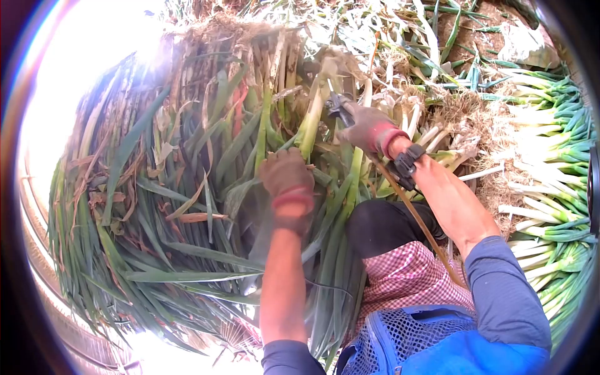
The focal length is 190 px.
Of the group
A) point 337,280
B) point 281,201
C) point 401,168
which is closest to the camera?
point 401,168

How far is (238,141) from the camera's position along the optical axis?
398 millimetres

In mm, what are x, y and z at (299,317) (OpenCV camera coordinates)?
(-21, 206, 259)

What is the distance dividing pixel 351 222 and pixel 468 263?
0.749 ft

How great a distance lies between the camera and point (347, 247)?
409 millimetres

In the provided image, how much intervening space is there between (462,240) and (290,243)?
27.6 centimetres

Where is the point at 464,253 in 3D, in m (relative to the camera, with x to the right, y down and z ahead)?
(0.233, 0.097, 0.213)

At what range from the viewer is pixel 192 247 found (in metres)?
0.329

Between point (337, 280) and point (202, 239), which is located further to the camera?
point (202, 239)

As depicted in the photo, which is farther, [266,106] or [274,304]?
[266,106]

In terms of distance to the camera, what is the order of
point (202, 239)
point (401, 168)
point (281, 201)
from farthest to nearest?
point (202, 239), point (281, 201), point (401, 168)

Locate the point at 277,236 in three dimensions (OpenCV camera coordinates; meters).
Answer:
(-0.057, 0.075, 0.302)

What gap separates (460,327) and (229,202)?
1.570 feet

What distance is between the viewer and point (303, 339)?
9.37 inches

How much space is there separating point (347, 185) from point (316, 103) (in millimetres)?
221

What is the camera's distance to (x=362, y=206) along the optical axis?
0.361 meters

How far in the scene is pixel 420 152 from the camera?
254mm

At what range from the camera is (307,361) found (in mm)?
185

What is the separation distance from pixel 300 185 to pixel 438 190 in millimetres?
229

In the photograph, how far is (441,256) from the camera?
1.010ft

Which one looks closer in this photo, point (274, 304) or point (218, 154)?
point (274, 304)

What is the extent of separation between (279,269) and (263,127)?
303 millimetres

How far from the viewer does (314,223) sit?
1.485ft
